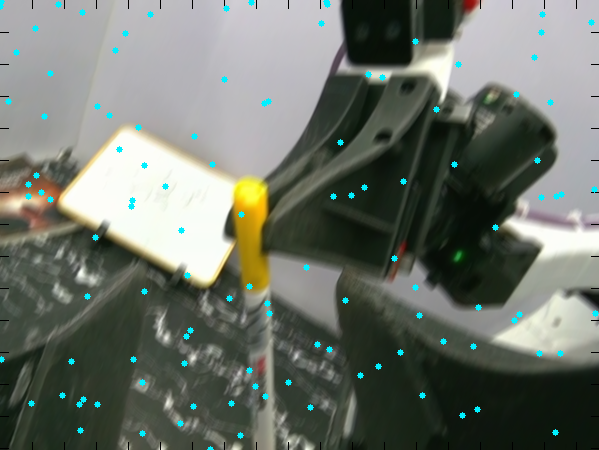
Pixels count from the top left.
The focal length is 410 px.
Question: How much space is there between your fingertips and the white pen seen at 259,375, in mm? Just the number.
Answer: 50

